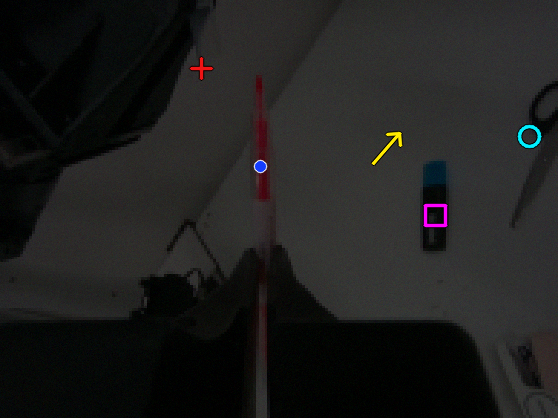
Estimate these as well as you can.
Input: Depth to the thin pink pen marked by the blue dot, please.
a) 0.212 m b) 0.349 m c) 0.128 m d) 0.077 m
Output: c) 0.128 m
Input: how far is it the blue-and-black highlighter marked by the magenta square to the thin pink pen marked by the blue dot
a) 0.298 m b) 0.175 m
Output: a) 0.298 m
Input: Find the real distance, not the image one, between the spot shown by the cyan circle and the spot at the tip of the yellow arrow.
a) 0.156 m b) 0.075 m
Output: a) 0.156 m
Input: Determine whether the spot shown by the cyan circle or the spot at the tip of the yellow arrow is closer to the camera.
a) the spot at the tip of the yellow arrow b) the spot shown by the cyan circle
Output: b) the spot shown by the cyan circle
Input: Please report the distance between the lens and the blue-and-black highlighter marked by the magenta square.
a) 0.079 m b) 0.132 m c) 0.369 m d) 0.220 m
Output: c) 0.369 m
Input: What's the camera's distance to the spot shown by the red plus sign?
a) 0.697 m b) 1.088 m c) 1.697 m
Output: a) 0.697 m
